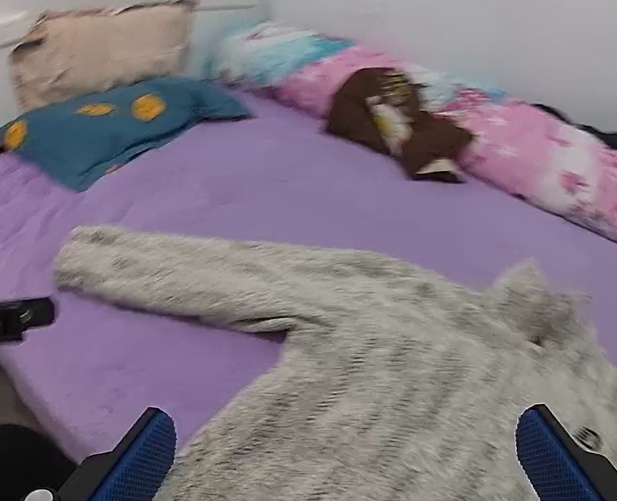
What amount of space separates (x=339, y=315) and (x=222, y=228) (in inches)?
12.41

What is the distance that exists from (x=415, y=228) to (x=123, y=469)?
0.802 metres

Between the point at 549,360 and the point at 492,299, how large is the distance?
13.2 cm

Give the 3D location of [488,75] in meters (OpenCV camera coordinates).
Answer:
(0.613, -0.633, 1.315)

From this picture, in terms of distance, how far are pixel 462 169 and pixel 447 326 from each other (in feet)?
2.145

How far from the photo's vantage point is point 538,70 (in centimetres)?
120.3

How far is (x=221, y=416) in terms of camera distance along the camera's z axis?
1.417ft

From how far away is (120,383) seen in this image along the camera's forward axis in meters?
0.480

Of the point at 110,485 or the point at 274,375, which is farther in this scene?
the point at 274,375

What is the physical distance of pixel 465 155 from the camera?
1.079 meters

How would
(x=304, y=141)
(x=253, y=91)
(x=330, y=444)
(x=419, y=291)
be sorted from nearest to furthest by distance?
(x=330, y=444) → (x=419, y=291) → (x=304, y=141) → (x=253, y=91)

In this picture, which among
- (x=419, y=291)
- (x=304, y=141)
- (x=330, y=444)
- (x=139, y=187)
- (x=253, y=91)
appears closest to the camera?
(x=330, y=444)

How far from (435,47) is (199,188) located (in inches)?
41.06

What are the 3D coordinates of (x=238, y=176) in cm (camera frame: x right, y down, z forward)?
(-16.0, -17.0, 95.2)

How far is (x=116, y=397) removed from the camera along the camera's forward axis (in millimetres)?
463

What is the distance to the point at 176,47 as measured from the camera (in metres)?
1.316

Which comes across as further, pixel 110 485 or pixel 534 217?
pixel 534 217

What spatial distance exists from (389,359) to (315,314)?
0.368 ft

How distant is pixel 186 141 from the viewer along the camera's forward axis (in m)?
1.088

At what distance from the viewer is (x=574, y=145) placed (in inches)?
40.32

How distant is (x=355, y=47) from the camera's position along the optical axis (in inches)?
55.15

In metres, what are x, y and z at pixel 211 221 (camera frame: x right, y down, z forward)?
(-0.181, -0.055, 0.783)

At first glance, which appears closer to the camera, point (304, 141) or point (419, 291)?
point (419, 291)
